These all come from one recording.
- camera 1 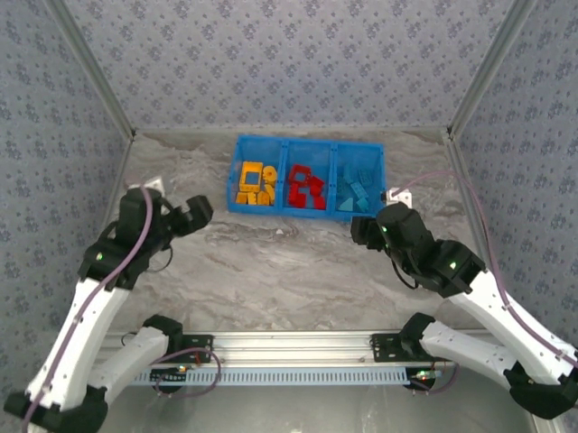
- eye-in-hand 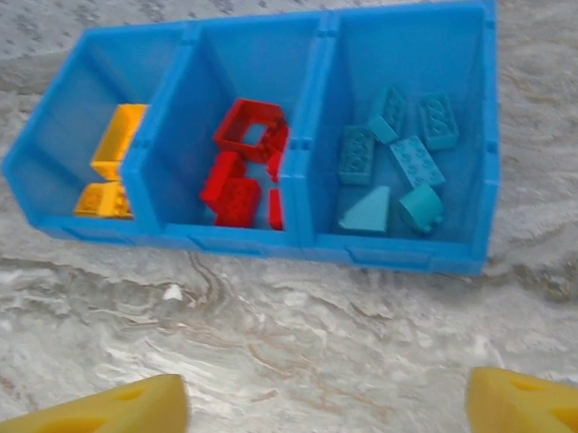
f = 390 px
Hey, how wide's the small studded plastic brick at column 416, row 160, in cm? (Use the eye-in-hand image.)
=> 3.1
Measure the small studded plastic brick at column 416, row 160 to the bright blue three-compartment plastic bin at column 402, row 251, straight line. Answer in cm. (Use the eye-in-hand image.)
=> 12.1
